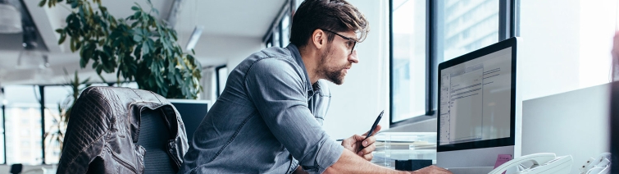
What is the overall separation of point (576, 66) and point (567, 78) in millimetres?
58

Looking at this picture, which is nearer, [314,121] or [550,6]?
[314,121]

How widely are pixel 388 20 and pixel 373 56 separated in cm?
34

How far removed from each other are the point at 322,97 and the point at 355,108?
6.59 ft

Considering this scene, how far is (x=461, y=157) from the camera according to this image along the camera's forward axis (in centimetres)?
177

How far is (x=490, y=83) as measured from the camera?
1.63 metres

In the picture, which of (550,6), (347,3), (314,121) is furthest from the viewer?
(550,6)

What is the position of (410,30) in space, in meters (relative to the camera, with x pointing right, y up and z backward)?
(0.69, 0.38, -4.01)

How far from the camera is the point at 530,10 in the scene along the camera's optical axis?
7.76ft

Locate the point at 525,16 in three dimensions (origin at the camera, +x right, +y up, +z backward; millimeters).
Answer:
(884, 286, -2390)

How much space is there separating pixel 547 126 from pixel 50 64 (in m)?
9.64

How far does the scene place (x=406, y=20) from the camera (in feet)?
13.3

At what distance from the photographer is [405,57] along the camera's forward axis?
4064 millimetres

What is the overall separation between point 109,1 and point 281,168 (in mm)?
6309

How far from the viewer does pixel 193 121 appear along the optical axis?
9.66 feet

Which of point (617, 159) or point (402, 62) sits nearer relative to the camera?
point (617, 159)

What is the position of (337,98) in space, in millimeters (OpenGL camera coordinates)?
(186, -79, -3920)

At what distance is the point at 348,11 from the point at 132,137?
73 cm

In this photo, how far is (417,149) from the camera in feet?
7.54

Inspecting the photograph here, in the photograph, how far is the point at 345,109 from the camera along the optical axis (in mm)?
3941

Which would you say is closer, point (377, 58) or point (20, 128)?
point (377, 58)

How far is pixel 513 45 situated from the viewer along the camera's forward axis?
4.95 feet

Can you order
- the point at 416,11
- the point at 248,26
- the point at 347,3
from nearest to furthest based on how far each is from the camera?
the point at 347,3 → the point at 416,11 → the point at 248,26
